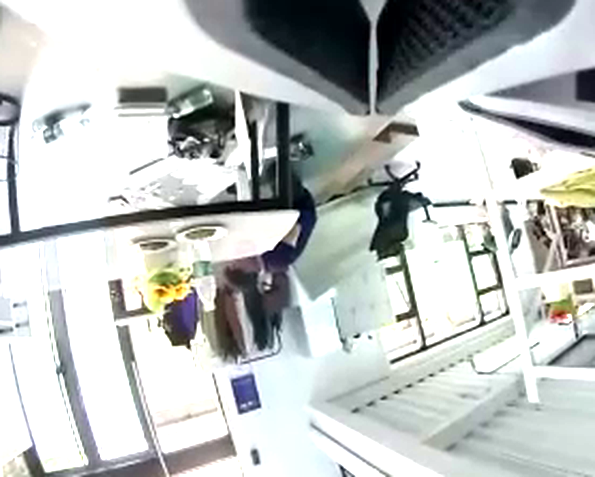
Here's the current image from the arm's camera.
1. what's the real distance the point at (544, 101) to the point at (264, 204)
About 0.9 meters.
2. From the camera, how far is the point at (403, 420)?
About 3.4 meters.
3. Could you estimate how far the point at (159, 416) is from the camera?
About 3.8 meters.
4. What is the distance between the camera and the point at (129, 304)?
About 3.9 meters.
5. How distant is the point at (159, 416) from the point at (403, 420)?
About 3.1 meters.
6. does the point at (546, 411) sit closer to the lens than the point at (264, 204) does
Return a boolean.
False
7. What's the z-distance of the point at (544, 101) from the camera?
About 0.1 meters.
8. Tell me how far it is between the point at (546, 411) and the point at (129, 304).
About 4.8 meters.
